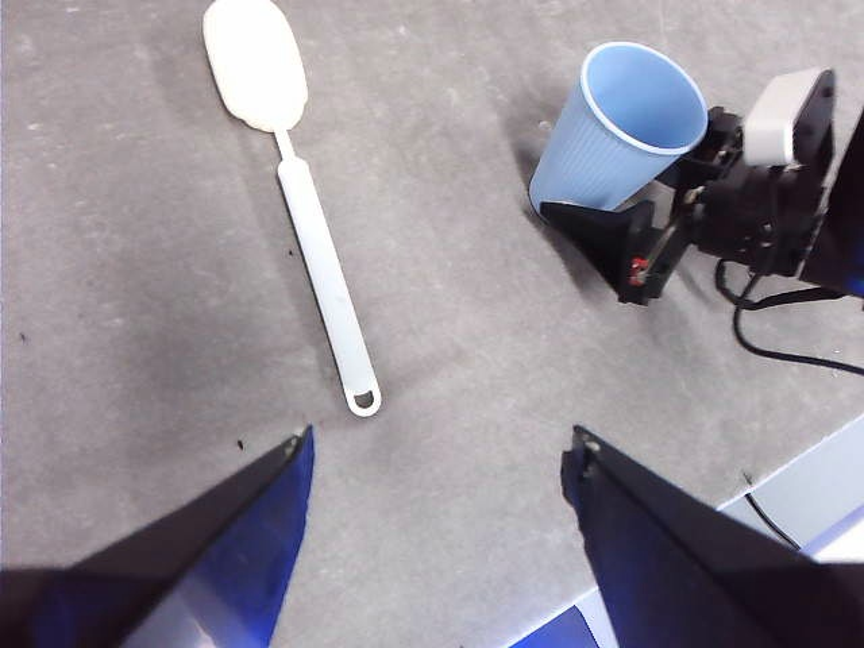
tcp to the cup brush seen at <317, 255> along the approach axis, how far
a. 15 in
b. 10 in
c. 23 in
d. 7 in
=> b
Which direction and how far sideways to align the fingertips with the cup brush seen at <317, 255>?
a. left 3 in
b. right 3 in
=> a
